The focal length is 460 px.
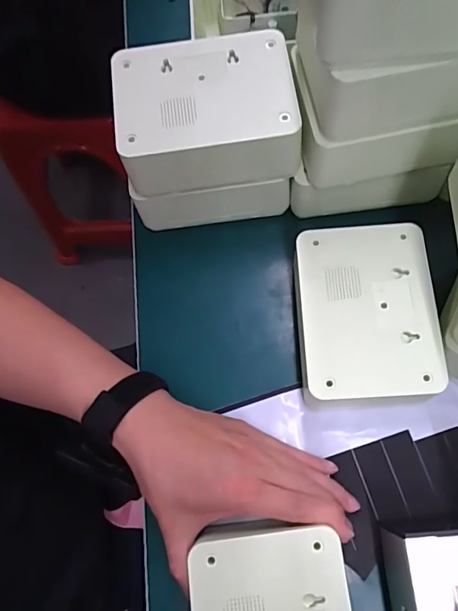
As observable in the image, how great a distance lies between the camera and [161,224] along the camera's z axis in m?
0.438

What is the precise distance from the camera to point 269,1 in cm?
43.8

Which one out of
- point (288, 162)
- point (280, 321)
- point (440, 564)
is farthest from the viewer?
point (280, 321)

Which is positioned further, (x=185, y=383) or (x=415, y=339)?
(x=185, y=383)

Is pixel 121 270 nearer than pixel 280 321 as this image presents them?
No

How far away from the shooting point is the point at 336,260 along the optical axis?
364 mm

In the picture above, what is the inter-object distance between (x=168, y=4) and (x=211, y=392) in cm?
45.8

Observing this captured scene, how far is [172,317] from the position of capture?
1.368 feet

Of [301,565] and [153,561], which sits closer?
[301,565]

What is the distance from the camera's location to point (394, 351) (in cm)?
33.4

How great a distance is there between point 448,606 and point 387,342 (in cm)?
17.0

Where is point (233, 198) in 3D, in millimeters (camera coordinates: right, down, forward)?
(4, -94, 409)

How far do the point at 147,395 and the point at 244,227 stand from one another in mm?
195

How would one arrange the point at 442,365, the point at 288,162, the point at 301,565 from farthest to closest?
1. the point at 288,162
2. the point at 442,365
3. the point at 301,565

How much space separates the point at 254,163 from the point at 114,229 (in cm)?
81.9

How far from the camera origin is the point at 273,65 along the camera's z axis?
1.189 feet

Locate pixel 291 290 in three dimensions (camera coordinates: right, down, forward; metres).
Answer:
(0.056, -0.013, 0.413)

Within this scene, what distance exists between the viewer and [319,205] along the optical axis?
42.1cm

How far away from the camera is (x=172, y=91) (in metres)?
0.363

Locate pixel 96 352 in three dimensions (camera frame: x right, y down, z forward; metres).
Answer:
(-0.100, 0.036, 0.353)

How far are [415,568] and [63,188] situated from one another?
1273mm

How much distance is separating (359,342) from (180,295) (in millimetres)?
170

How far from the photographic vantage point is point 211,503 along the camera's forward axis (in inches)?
11.85
